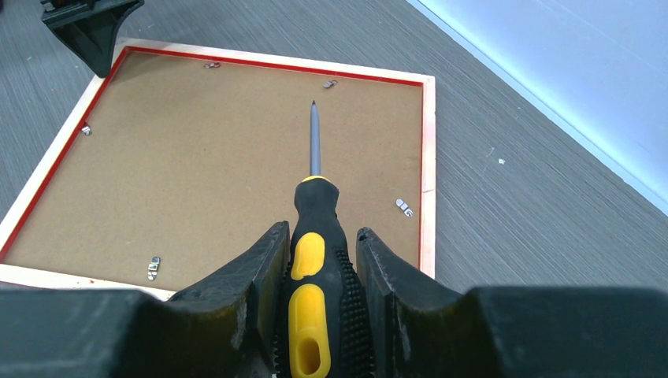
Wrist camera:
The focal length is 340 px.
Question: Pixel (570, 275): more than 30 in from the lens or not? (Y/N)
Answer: N

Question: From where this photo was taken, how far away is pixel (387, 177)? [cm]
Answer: approximately 39.0 cm

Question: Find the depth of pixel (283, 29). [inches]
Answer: approximately 20.1 in

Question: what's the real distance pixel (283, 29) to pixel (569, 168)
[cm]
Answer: approximately 43.5 cm

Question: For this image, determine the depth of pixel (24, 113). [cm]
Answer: approximately 42.5 cm

